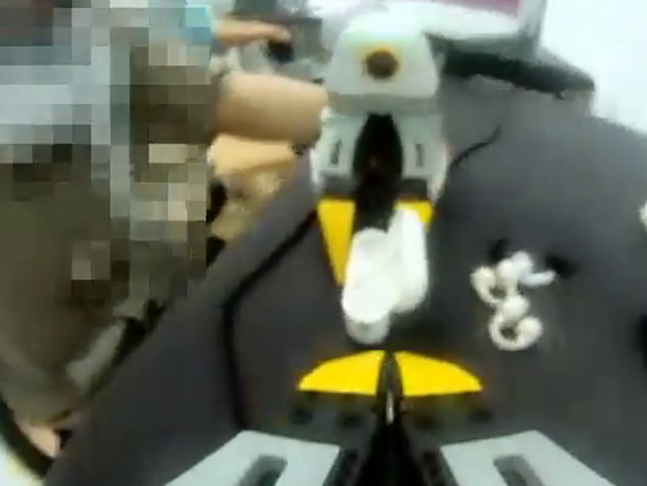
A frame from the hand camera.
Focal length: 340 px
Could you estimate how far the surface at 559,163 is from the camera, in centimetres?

31 centimetres

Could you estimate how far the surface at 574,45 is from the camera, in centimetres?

104 centimetres

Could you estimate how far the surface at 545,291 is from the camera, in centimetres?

18 centimetres

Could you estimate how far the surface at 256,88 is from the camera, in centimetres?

33 centimetres

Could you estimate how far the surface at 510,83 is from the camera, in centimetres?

100 centimetres

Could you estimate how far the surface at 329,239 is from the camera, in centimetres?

19 centimetres

